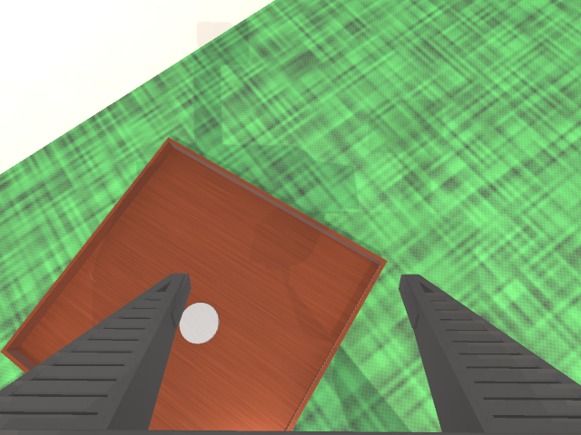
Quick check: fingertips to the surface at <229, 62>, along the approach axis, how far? 8.7 in.
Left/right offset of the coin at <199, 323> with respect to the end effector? Left: 2.2 in.
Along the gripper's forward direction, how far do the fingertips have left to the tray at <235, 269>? 3.8 in.
